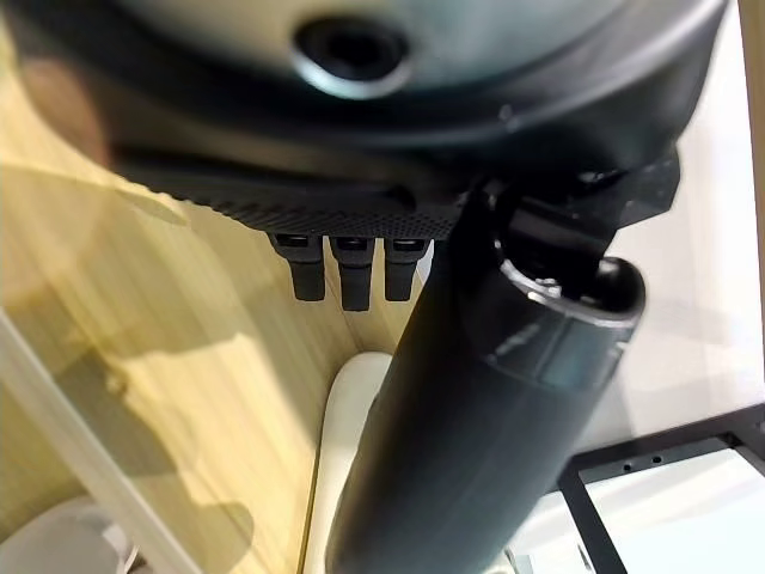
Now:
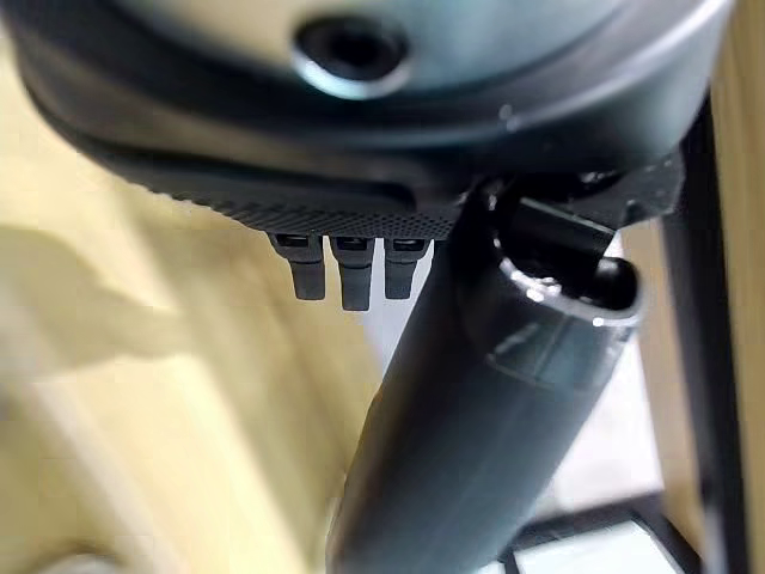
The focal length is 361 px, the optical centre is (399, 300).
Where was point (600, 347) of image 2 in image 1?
on the gripper
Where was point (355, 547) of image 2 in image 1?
on the gripper
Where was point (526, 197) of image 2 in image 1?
on the gripper
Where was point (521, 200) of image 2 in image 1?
on the gripper
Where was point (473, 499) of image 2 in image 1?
on the gripper
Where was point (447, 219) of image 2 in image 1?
on the gripper
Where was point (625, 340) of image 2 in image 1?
on the gripper
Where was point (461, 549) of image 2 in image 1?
moved
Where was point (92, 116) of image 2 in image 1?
on the gripper
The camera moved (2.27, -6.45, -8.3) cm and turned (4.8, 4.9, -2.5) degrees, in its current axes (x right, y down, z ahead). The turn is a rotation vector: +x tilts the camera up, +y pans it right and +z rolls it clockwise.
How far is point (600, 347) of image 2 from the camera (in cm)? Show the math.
Same point in image 1: it moves with the camera, so can't triangulate
Estimated depth ≈ 5.5 cm
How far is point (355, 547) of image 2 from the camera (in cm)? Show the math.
Same point in image 1: it moves with the camera, so can't triangulate
Estimated depth ≈ 9.0 cm
